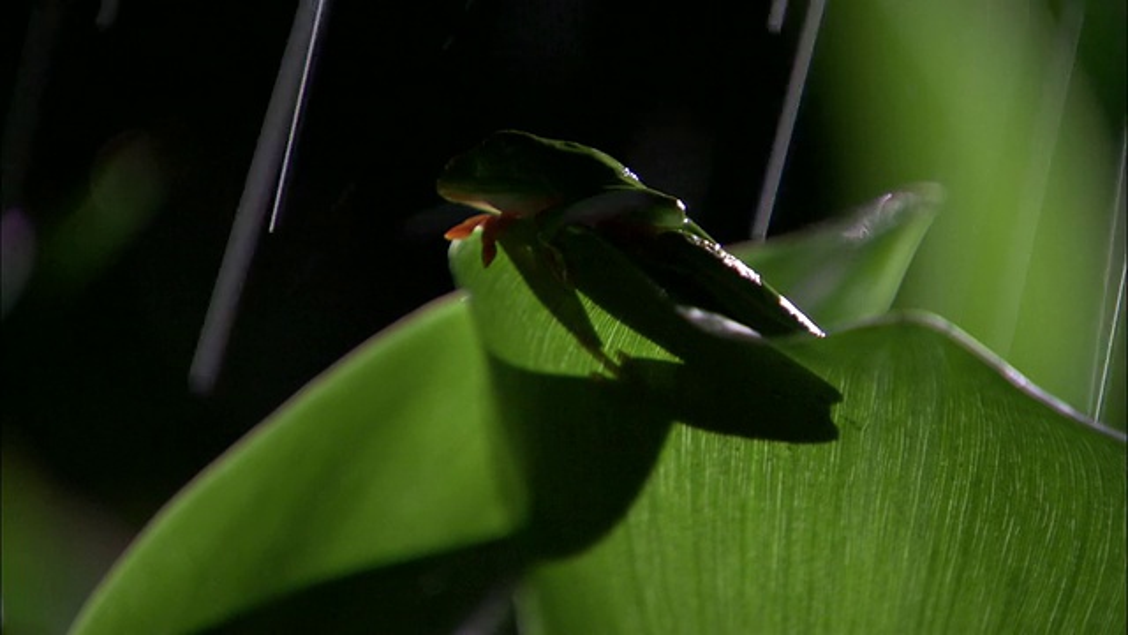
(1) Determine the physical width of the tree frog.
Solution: 1.7 centimeters
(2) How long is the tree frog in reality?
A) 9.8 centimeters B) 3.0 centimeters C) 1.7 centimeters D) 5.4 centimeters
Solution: D) 5.4 centimeters
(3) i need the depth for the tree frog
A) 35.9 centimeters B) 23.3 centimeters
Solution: B) 23.3 centimeters
